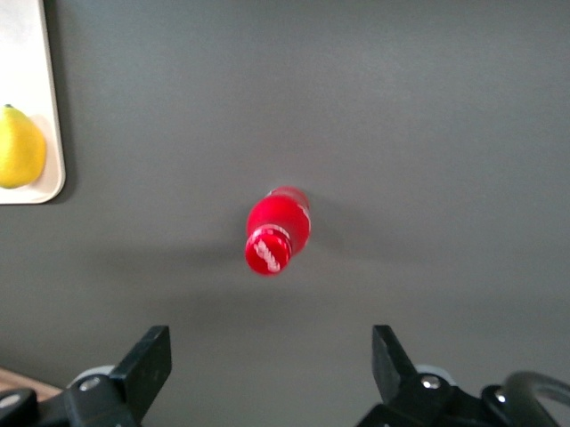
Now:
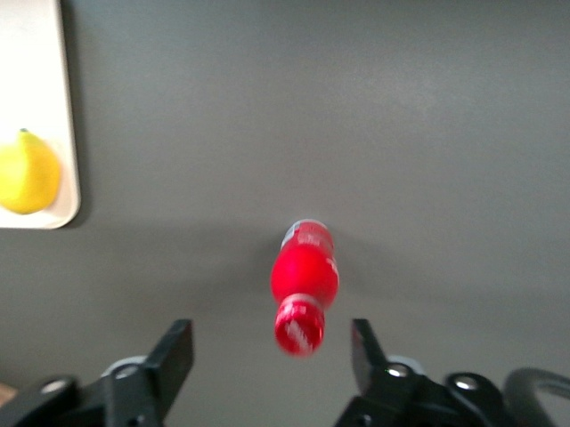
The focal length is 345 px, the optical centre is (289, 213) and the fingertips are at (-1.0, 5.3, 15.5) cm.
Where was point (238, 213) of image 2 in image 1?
[218, 181]
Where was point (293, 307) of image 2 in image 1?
[261, 231]
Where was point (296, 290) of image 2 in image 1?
[266, 222]
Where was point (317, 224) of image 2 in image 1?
[294, 188]
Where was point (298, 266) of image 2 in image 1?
[271, 207]
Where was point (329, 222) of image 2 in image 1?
[306, 188]
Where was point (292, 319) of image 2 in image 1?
[260, 240]
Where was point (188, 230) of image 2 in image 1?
[170, 200]
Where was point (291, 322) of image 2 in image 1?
[259, 242]
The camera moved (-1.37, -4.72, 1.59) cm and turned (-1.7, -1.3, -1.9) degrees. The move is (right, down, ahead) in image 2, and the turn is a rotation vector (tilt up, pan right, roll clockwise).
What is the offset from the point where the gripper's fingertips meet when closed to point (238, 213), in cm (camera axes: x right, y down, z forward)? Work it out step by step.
In image 1: (218, 181)
Lens distortion: small
With the camera's turn undone = (218, 181) rotated by (1.7, 1.3, 1.9) degrees = (227, 169)
Shift in y = 169 - 213 = -44 px
Pixels from centre = 169 - 213 = -44 px
Depth = (focal length * move down - pixels from centre * move ahead) / shift = (345 * (-4.72) - (-44) * 1.59) / (-44) = (-1628.4 - (-69.96)) / (-44) = -1558.44 / (-44) = 35.4 cm
Right of the camera = (x - centre x) * depth / focal length = (238 - 289) * 35.4 / 345 = -5.2 cm
Down from the camera = (y - centre y) * depth / focal length = (213 - 213) * 35.4 / 345 = 0.0 cm
Offset = (right, down, depth) - fingertips = (-5.2, 0.0, 35.4) - (-1.0, 5.3, 15.5) = (-4.2, -5.3, 19.9) cm
Between the fingers? no
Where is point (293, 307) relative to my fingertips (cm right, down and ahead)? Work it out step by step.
In image 1: (261, 231)
Lens distortion: small
With the camera's turn undone = (261, 231) rotated by (1.7, 1.3, 1.9) degrees = (268, 220)
Shift in y = 220 - 307 = -87 px
Pixels from centre = 220 - 213 = 7 px
Depth = (focal length * move down - pixels from centre * move ahead) / shift = (345 * (-4.72) - 7 * 1.59) / (-87) = (-1628.4 - 11.13) / (-87) = -1639.53 / (-87) = 18.8 cm
Right of the camera = (x - centre x) * depth / focal length = (293 - 289) * 18.8 / 345 = 0.2 cm
Down from the camera = (y - centre y) * depth / focal length = (307 - 213) * 18.8 / 345 = 5.1 cm
Offset = (right, down, depth) - fingertips = (0.2, 5.1, 18.8) - (-1.0, 5.3, 15.5) = (1.2, -0.2, 3.3) cm
Between the fingers? no
